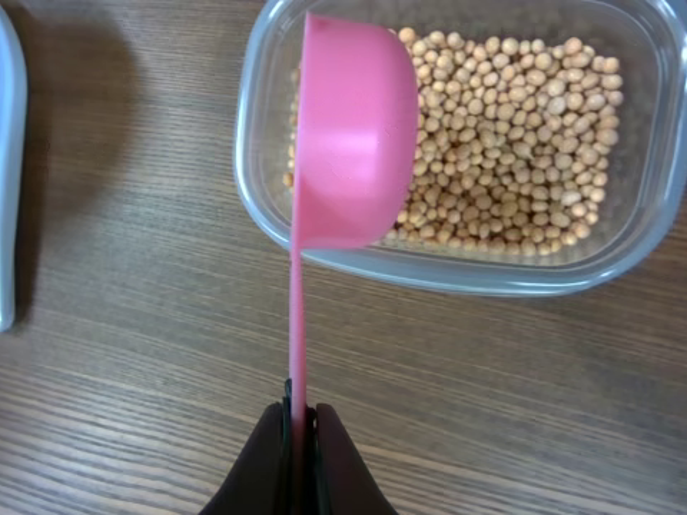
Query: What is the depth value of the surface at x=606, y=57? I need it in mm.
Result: It's 189 mm away.
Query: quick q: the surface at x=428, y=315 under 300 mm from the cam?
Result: yes
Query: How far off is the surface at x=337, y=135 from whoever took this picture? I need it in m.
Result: Somewhere near 0.107 m.
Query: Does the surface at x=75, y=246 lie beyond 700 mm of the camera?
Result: no
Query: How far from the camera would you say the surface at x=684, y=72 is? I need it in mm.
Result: Its depth is about 161 mm.
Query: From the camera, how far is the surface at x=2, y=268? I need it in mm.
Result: Around 260 mm.
